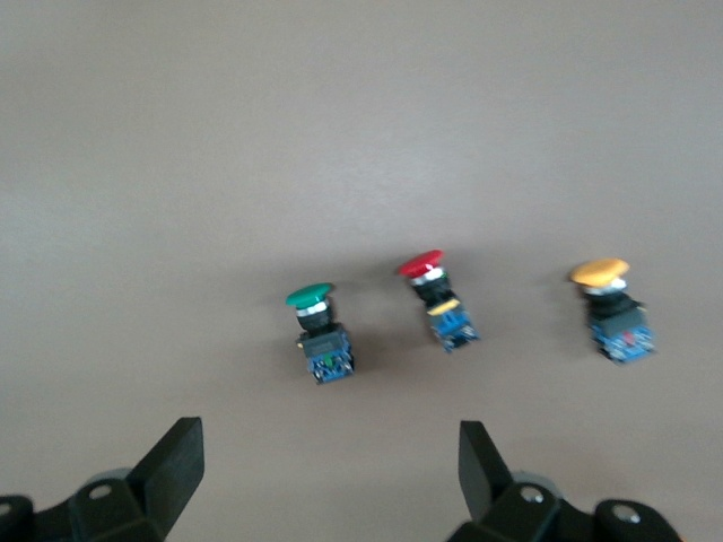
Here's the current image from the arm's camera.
Operator: How far must I push the gripper forward so the fingertips line up with the green-capped button at column 305, row 298 (cm)? Leave out the unit.
Robot: 19.6
Operator: Sighting down the gripper, is the green-capped button at column 305, row 298 within 2 centimeters of that line? (yes/no)
Robot: no
